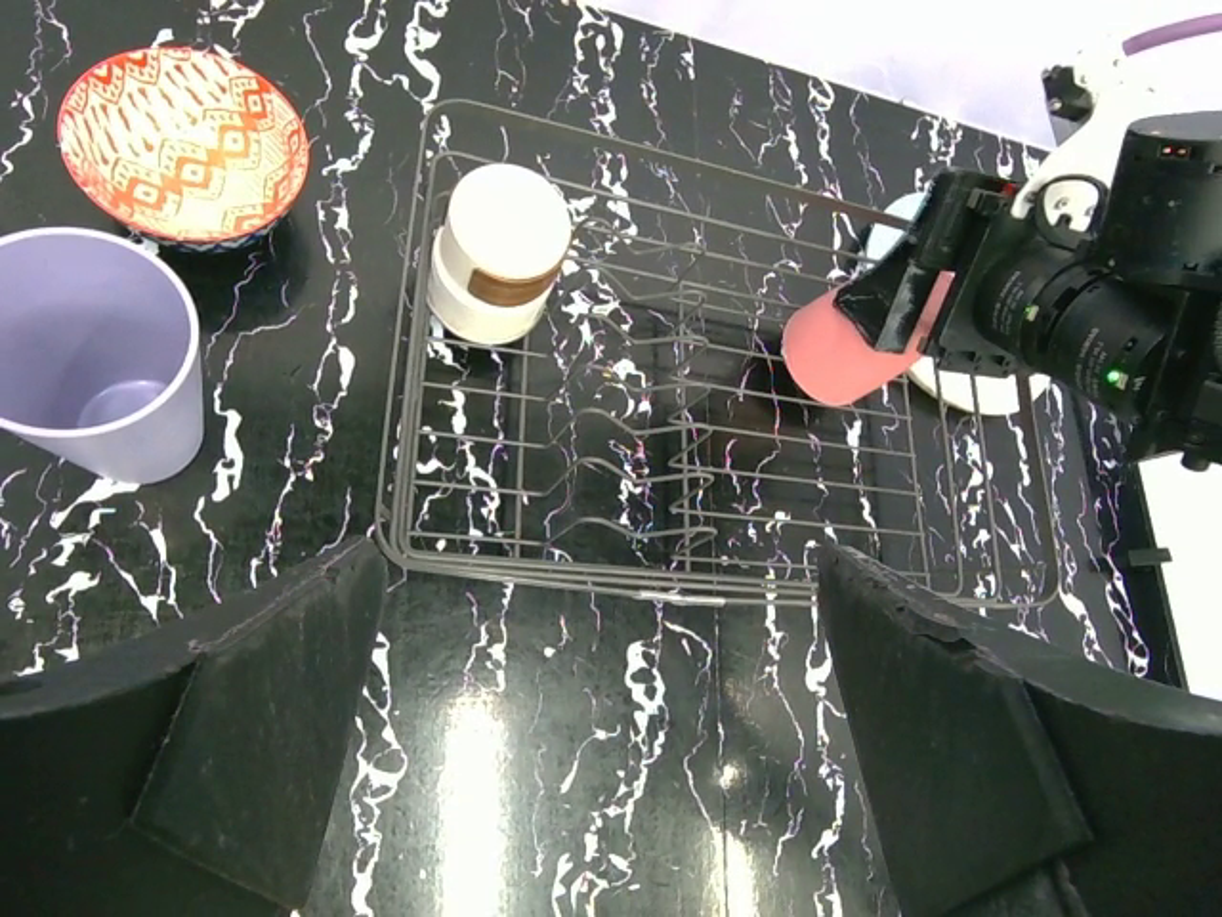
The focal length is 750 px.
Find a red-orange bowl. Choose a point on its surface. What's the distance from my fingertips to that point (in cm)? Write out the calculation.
Where the fingertips would meet: pixel (604, 562), depth ~ 14.9 cm
Red-orange bowl: pixel (182, 144), depth ~ 43.1 cm
Ahead = object depth - fingertip depth = 43.1 - 14.9 = 28.2 cm
Right of the fingertips ~ -25.1 cm
Down from the fingertips ~ -20.7 cm
Distance = sqrt(ahead**2 + right**2 + down**2) = sqrt(28.2**2 + (-25.1)**2 + (-20.7)**2) = 43.1 cm
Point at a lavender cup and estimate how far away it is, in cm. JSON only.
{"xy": [86, 354], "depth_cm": 36.1}
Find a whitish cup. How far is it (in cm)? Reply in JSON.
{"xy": [501, 249], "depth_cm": 38.3}
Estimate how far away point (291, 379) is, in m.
0.432
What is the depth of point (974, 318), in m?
0.384
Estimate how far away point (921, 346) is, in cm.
41.4
